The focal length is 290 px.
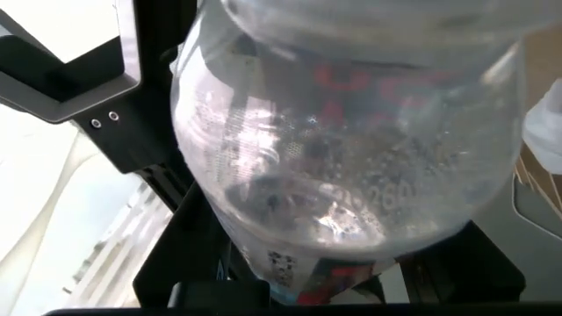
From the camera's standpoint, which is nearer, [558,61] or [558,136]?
[558,136]

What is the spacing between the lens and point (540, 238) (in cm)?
110.2

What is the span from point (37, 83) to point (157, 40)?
108 mm

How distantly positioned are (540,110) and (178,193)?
652mm

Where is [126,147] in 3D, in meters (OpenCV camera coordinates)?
(-0.129, -0.008, 0.241)

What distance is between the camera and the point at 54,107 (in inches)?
8.81

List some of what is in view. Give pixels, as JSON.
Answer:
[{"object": "clear bottle", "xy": [351, 149]}]

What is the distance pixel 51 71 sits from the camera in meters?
0.227

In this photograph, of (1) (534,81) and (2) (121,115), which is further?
(1) (534,81)

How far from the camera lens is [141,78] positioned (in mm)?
199

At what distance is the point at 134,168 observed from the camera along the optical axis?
0.248 m

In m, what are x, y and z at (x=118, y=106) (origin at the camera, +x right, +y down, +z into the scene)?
(-0.124, -0.039, 0.219)

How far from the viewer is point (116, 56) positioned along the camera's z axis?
8.15 inches

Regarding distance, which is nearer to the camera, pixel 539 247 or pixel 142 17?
pixel 142 17

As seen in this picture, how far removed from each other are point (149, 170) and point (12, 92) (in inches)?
4.42

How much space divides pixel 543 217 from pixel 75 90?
1566 mm

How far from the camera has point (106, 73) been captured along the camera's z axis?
214 mm

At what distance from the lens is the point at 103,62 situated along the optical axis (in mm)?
213
